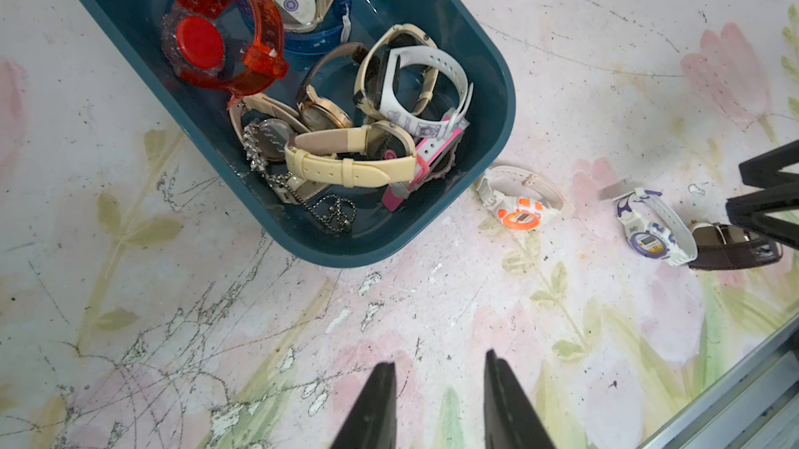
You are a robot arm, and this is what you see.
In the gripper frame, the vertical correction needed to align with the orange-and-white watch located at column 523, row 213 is 4.3 centimetres down.
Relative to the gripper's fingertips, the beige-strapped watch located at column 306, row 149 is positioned 7.9 centimetres to the left, 0.9 centimetres up and 13.3 centimetres forward.
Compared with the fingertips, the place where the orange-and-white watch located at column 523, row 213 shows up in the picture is higher.
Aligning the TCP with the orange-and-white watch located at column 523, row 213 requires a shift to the right.
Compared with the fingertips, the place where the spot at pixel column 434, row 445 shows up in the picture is lower.
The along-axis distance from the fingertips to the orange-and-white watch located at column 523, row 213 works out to 15.1 centimetres.
